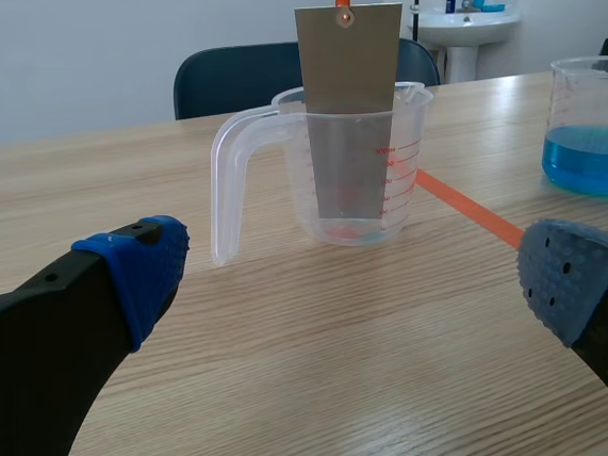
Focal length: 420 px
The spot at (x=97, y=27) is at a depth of 102.2 cm.
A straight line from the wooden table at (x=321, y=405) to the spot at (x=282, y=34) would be 169.1 cm long.
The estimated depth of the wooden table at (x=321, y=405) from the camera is 16.3 cm.
